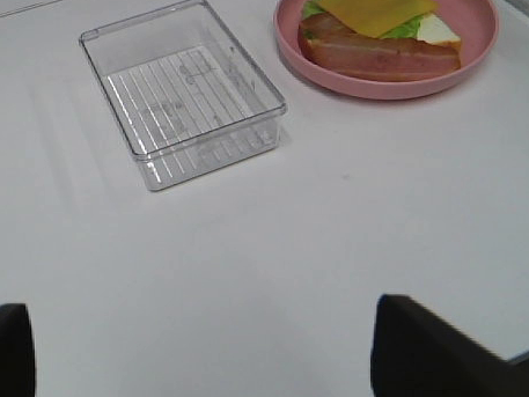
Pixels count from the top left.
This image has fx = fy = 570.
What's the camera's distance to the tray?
21.4 inches
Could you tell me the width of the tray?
5.4 inches
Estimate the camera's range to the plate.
22.1 inches
